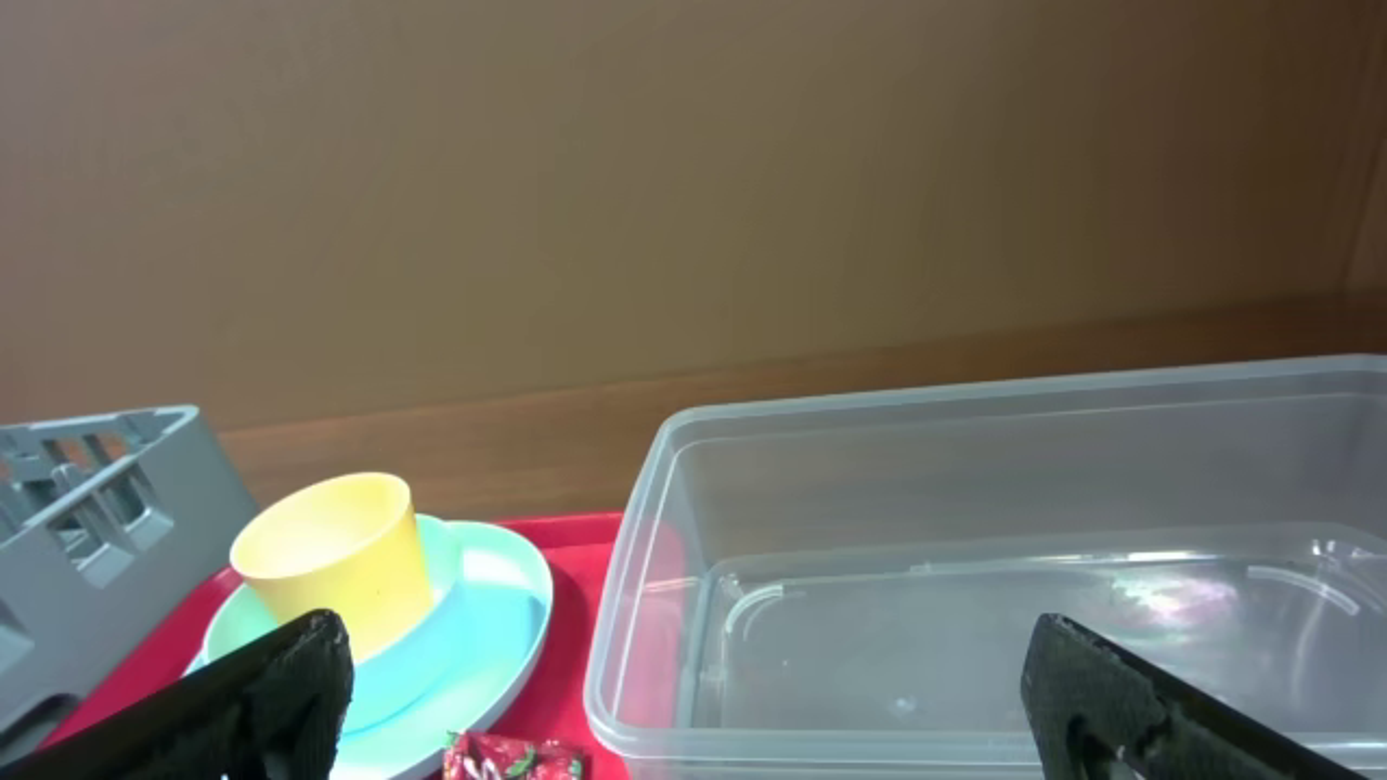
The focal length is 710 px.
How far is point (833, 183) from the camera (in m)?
0.55
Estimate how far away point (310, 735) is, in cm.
8.5
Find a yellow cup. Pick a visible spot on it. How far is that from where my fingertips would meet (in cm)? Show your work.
Where the fingertips would meet: at (685, 646), depth ≈ 9.5 cm
Yellow cup: at (326, 553), depth ≈ 31.2 cm
Forward = object depth − fingertip depth = 31.2 − 9.5 = 21.7 cm
Right of the fingertips ≈ -16.1 cm
Down from the fingertips ≈ 3.9 cm
Distance = √(forward² + right² + down²) = √(21.7² + (-16.1)² + 3.9²) = 27.3 cm
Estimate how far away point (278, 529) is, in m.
0.32
